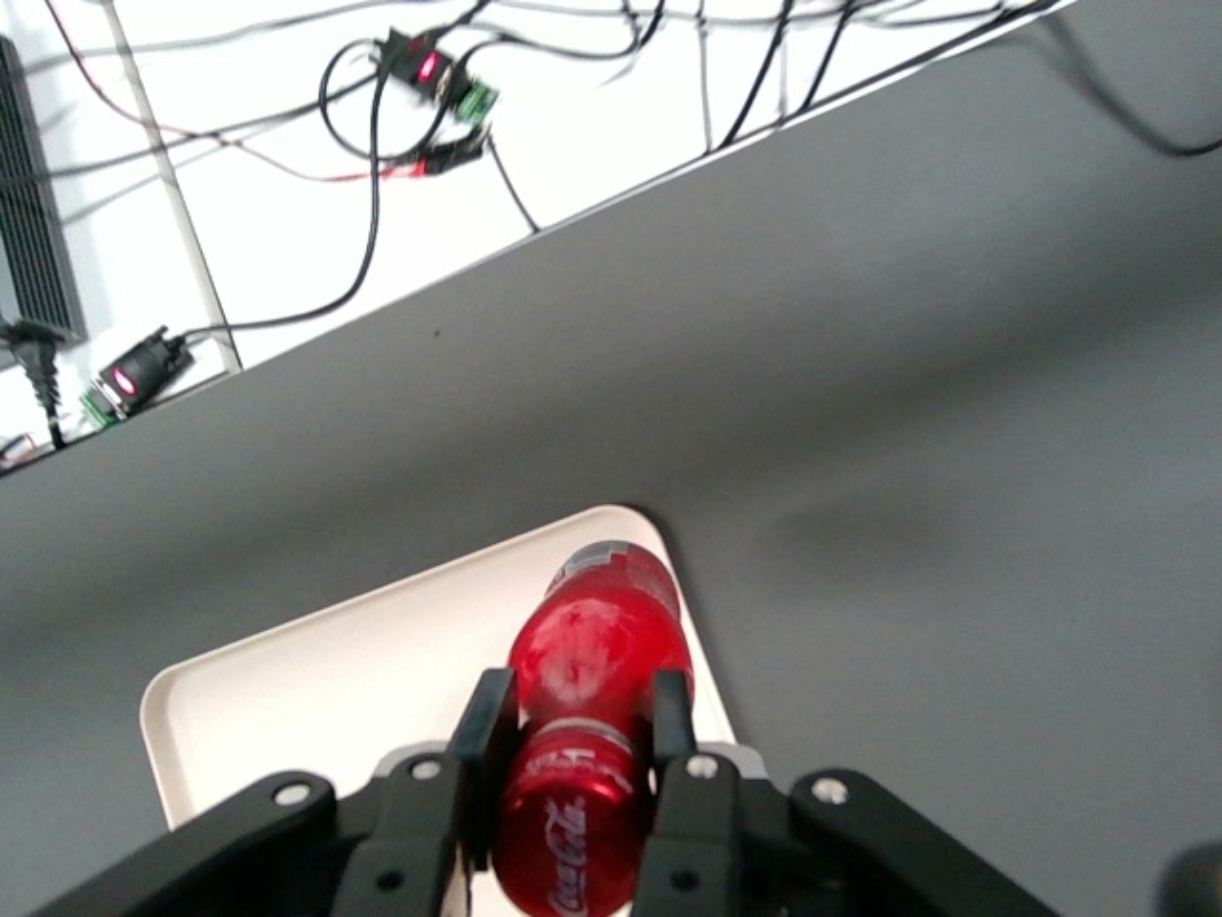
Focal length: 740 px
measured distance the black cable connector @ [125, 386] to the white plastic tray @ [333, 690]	0.248 m
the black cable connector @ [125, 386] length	0.082 m
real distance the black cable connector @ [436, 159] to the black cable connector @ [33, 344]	0.307 m
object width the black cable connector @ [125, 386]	0.033 m
